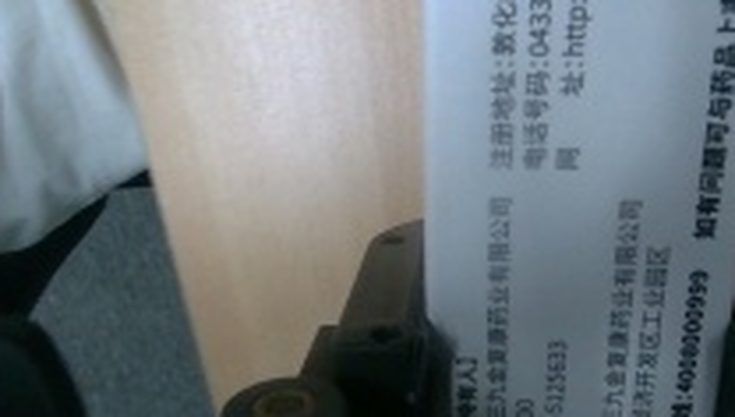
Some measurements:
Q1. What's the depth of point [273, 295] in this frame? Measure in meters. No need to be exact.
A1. 0.29 meters

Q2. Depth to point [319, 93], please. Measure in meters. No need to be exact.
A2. 0.26 meters

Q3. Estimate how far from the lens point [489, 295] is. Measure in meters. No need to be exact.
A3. 0.08 meters

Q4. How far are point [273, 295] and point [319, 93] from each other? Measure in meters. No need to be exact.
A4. 0.08 meters

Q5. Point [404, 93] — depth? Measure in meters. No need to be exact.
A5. 0.25 meters

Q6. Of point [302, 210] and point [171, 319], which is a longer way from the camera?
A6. point [171, 319]

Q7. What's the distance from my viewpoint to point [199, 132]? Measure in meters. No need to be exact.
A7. 0.27 meters

